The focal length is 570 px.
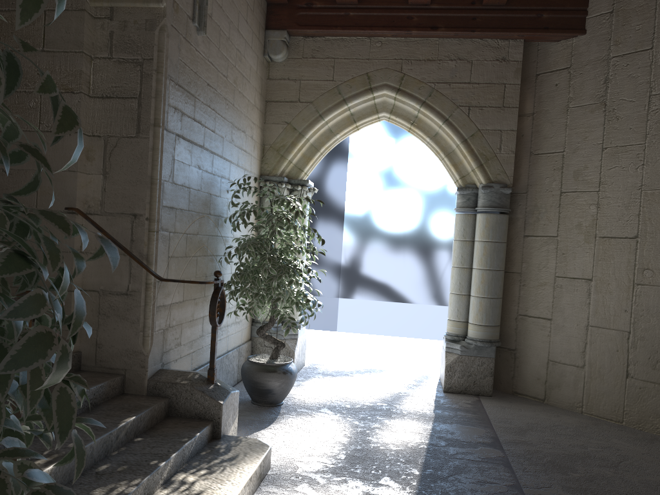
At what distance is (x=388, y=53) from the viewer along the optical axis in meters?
4.79

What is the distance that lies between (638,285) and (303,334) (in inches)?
110

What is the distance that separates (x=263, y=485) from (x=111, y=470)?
75cm

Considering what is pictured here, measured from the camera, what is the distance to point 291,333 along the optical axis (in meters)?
5.02

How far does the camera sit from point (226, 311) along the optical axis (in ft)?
14.0

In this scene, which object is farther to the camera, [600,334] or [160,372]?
[600,334]

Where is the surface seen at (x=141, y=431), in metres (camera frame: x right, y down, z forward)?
(-0.89, 0.74, 2.70)

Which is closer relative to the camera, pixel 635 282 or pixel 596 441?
pixel 596 441

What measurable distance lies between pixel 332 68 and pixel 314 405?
2793mm

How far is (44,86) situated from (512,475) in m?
2.99

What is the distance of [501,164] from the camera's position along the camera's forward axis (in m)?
4.70

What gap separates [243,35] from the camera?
4209mm

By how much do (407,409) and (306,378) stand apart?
1122mm

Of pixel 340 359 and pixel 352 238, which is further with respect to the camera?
pixel 352 238

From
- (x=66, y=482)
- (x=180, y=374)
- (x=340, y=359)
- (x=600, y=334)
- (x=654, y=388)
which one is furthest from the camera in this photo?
(x=340, y=359)

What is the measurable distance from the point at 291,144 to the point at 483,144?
5.30ft

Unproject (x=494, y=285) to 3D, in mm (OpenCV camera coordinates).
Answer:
(1359, 92, 4713)

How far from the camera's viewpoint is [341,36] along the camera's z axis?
4817 mm

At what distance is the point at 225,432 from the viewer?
3045mm

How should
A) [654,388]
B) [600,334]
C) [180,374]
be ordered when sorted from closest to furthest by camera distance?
[180,374]
[654,388]
[600,334]

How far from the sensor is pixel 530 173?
4.80 metres

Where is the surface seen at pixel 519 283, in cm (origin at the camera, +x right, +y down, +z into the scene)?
(161, 8, 486)

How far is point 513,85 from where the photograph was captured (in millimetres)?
4662
